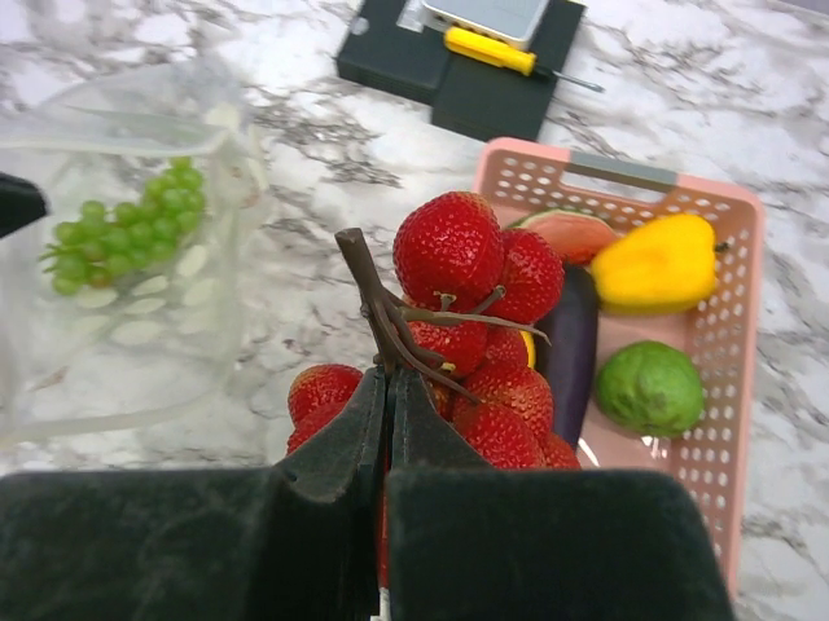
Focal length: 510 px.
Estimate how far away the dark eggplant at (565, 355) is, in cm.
39.2
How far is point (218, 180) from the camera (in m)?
0.457
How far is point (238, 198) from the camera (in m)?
0.456
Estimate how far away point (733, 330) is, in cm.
35.9
